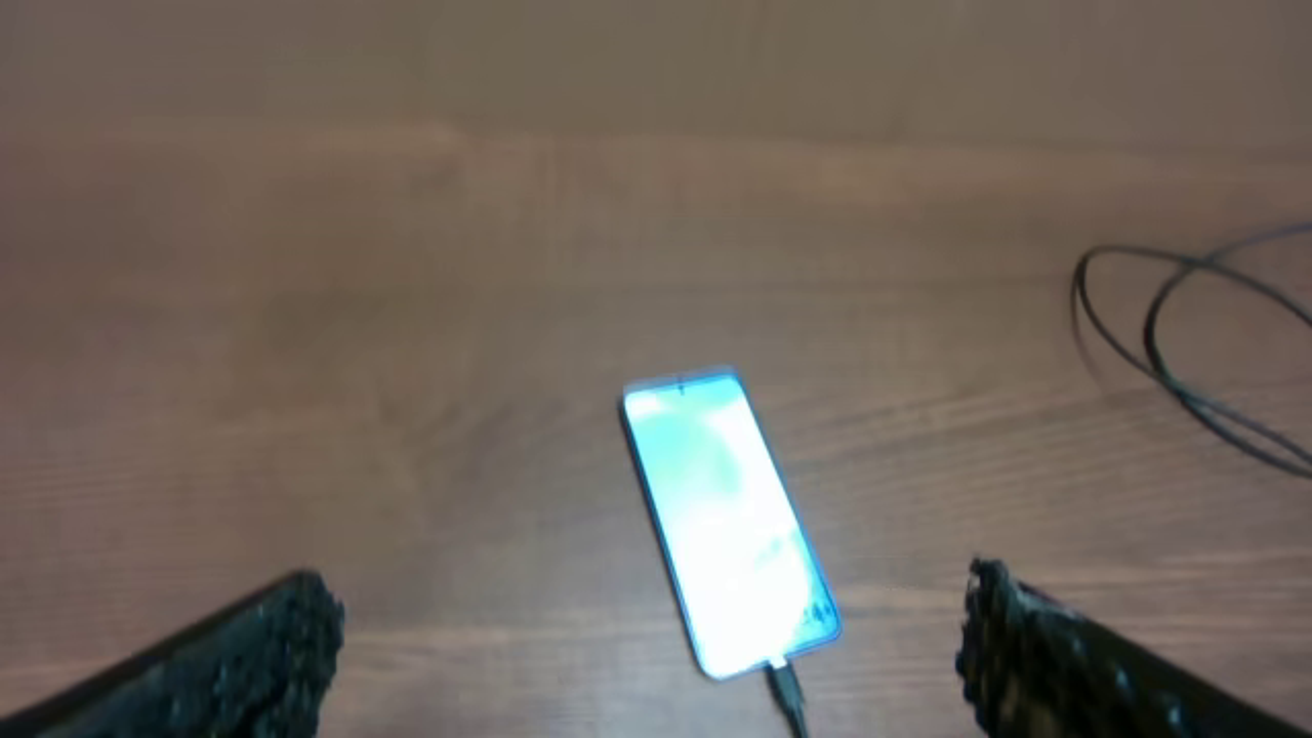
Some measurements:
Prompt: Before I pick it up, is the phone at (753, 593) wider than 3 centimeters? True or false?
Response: true

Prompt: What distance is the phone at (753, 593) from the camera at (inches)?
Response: It's 13.2 inches away.

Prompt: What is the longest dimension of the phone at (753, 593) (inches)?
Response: Roughly 6.6 inches at its longest.

